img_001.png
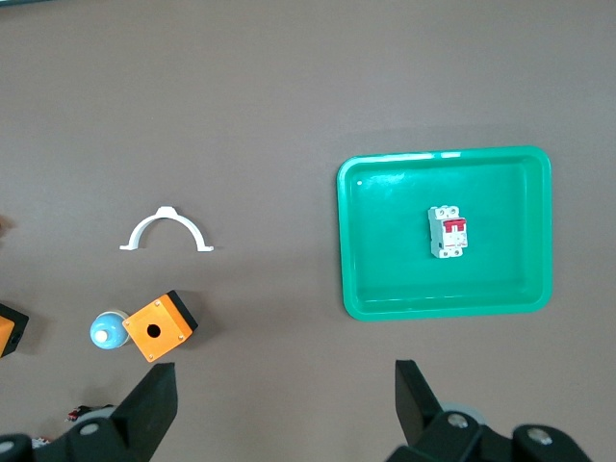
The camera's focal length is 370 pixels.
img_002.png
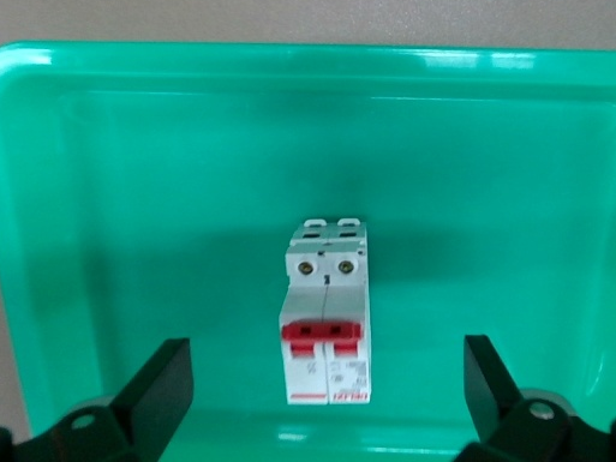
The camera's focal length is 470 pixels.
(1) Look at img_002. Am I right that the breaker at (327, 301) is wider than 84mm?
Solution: nope
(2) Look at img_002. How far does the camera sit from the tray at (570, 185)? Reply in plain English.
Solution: Looking through the camera, the tray at (570, 185) is about 233mm away.
